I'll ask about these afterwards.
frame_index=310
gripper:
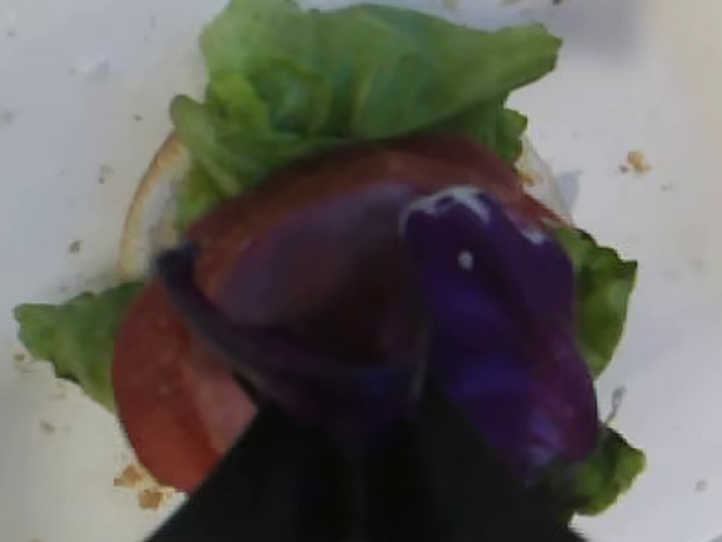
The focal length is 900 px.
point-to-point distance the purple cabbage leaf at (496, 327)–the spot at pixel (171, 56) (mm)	89
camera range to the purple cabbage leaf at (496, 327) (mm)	111
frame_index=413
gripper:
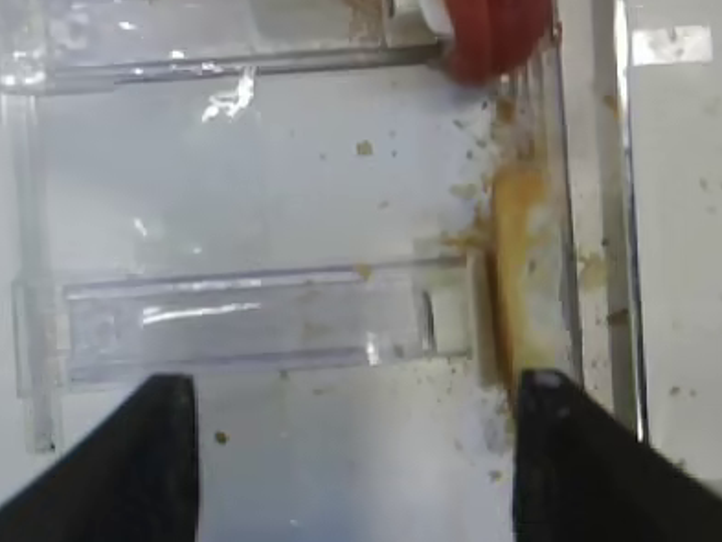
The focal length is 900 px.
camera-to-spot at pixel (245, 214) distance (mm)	302
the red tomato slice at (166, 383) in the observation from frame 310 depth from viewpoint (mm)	150
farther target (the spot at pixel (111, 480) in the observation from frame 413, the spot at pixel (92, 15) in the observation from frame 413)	spot at pixel (92, 15) in the observation from frame 413
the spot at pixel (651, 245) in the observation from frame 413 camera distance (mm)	302
